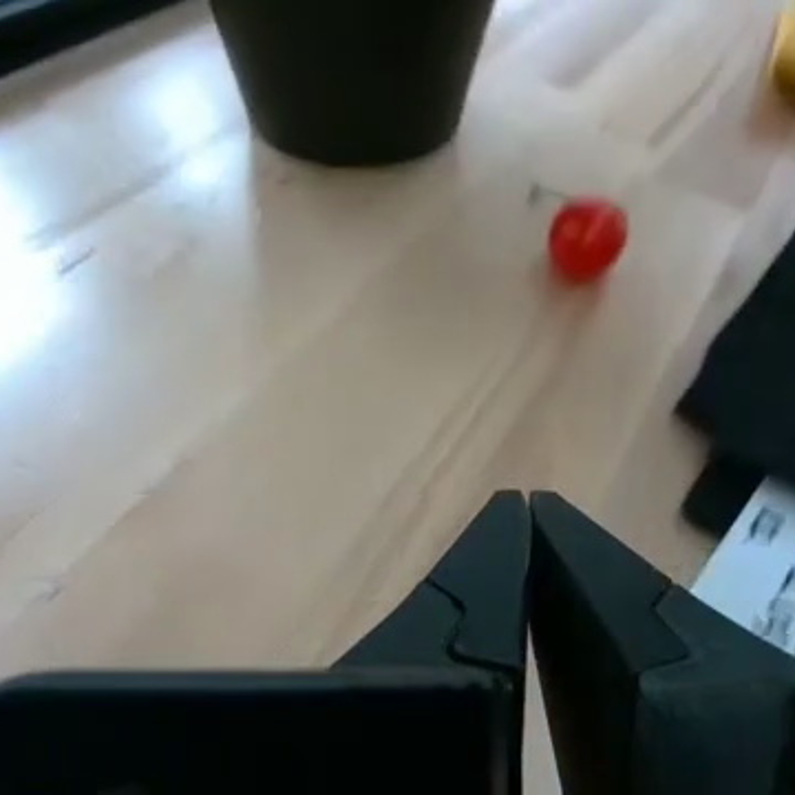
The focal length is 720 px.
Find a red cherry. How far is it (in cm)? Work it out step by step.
Position in the image: (588, 235)
Edges: (587, 199), (587, 279)
Size in pixels = 279 − 199 = 80 px
Physical size ≈ 2.4 cm
Distance = focal length × physical size / size in pixels = 720 × 2.4 / 80 = 21.6 cm
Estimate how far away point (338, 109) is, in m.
0.231
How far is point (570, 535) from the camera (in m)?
0.088
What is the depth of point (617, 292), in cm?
22.6
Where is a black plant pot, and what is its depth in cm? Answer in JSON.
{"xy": [352, 67], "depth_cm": 21.9}
